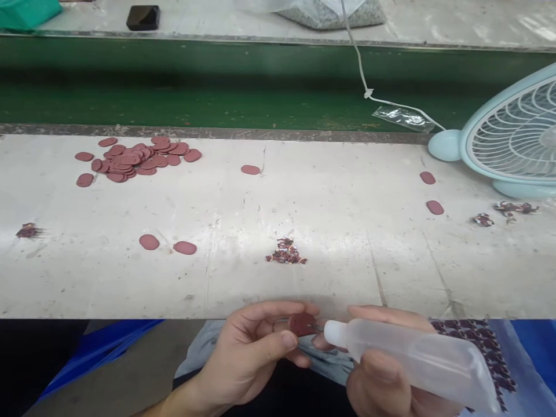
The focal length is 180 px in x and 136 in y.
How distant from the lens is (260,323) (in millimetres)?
201

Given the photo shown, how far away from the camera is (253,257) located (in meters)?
0.278

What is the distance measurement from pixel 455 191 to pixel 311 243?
1.013ft

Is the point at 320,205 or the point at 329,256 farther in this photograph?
the point at 320,205

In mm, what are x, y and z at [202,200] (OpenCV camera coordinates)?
(-131, -17, 308)

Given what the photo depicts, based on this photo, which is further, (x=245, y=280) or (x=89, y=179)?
(x=89, y=179)

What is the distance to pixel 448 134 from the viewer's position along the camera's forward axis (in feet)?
1.135

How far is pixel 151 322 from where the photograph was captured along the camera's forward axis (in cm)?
73.2

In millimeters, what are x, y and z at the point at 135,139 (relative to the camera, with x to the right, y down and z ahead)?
(-280, -178, 343)

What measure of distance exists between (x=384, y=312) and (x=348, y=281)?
0.152 m

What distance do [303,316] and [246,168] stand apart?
0.985 feet

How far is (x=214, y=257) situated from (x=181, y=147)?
0.275m

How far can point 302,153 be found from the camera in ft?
1.188

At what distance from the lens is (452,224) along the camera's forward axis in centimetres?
33.4

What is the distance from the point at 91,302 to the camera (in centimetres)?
23.9

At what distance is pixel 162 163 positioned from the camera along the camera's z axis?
0.328m

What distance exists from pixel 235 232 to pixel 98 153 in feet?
1.078

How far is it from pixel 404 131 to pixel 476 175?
0.590 feet

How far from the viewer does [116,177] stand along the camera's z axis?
309 millimetres

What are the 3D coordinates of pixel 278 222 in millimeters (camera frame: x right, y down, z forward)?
(0, 31, 303)

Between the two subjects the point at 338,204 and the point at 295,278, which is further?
the point at 338,204

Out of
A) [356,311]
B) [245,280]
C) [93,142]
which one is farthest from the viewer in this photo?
[93,142]

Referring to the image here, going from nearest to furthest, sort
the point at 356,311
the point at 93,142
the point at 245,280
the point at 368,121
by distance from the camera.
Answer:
the point at 356,311 → the point at 245,280 → the point at 93,142 → the point at 368,121
